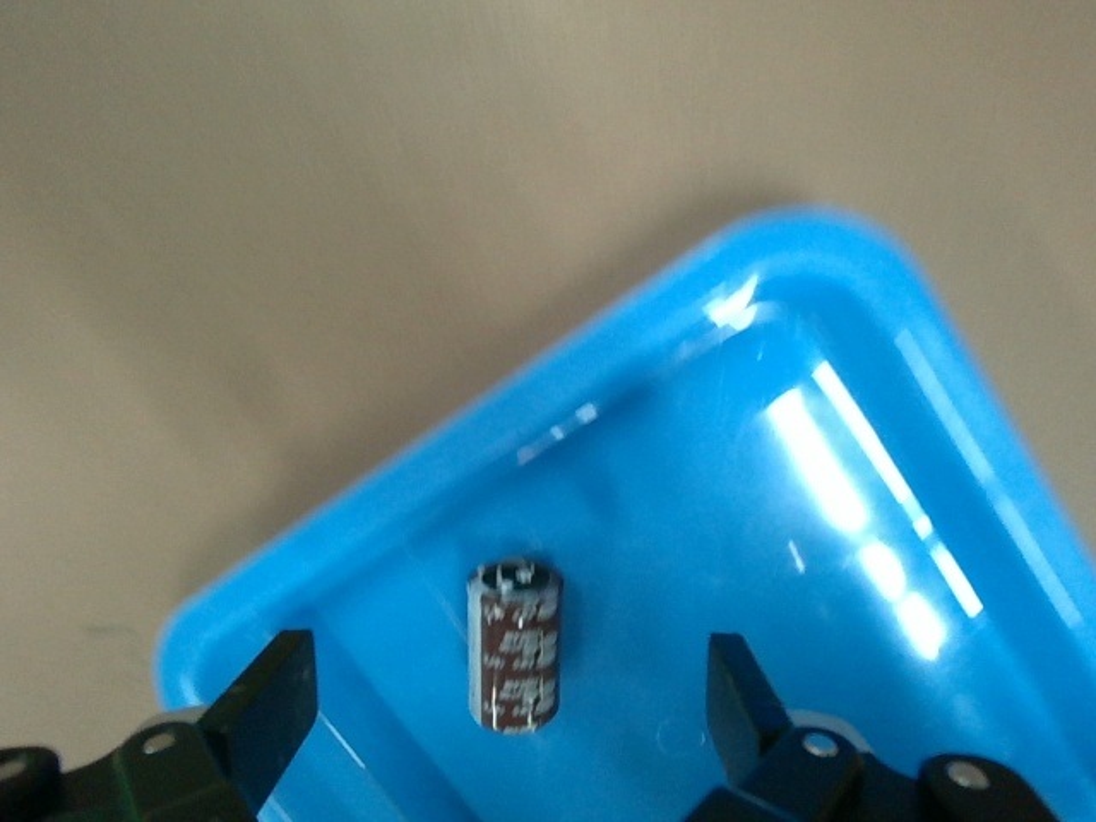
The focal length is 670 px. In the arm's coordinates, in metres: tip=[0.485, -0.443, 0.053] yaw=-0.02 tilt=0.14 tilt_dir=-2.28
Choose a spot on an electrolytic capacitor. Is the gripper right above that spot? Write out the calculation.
Electrolytic capacitor: at (516, 595)
Going straight down, the gripper lands at: (528, 606)
Offset right in the picture ≈ -0.004 m
Offset up in the picture ≈ 0.003 m
Picture right, in the arm's axes = (cos(yaw), sin(yaw)) = (cos(-0.02), sin(-0.02)) = (1.000, -0.020)
Picture up, in the arm's axes = (-sin(yaw), cos(yaw)) = (0.020, 1.000)
Move = offset right × picture right + offset up × picture up = -0.004 × (1.000, -0.020) + 0.003 × (0.020, 1.000) = (-0.004, 0.003) m
New position = tip + move = (0.485, -0.443) + (-0.004, 0.003) = (0.481, -0.440) m
Distance to move = √((-0.004)² + 0.003²) = 0.005 m
Lined up (within 0.02 m)? 0.005 < 0.02, so yes
